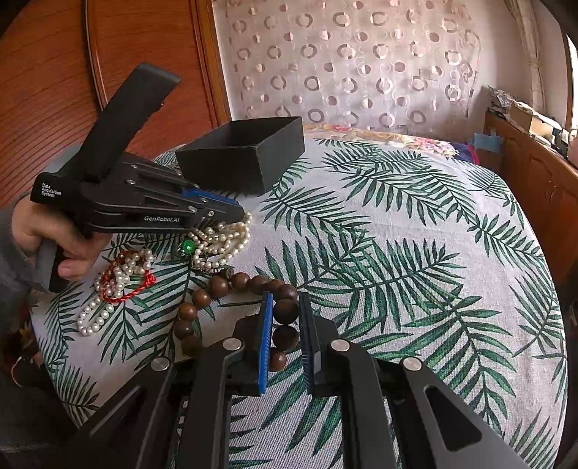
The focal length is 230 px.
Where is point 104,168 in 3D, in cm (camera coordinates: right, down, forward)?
(-10.8, -4.0, 10.2)

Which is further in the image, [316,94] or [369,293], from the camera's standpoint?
[316,94]

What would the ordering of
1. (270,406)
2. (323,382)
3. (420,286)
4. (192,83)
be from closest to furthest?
1. (323,382)
2. (270,406)
3. (420,286)
4. (192,83)

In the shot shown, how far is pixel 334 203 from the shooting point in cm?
22.6

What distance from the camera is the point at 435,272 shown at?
0.477 ft

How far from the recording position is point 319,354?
0.075 m

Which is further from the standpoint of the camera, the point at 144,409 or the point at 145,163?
the point at 145,163

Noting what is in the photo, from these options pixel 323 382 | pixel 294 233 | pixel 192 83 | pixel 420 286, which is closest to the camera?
pixel 323 382

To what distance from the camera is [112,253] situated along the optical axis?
0.694 ft

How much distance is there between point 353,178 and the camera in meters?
0.258

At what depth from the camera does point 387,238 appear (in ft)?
0.586

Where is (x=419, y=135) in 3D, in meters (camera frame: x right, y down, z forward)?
(1.154, -0.882, 1.709)

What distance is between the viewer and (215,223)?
216 millimetres

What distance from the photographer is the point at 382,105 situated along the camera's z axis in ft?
5.518

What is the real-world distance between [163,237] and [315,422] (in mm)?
214

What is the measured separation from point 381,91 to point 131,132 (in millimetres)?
2086

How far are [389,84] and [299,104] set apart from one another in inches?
33.25

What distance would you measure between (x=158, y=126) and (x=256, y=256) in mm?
1122

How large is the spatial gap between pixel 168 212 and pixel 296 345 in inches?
4.42

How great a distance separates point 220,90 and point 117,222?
7.819 feet

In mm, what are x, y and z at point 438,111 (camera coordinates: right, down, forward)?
(1271, -1058, 1481)

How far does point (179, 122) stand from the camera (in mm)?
1060

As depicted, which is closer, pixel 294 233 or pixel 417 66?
pixel 294 233
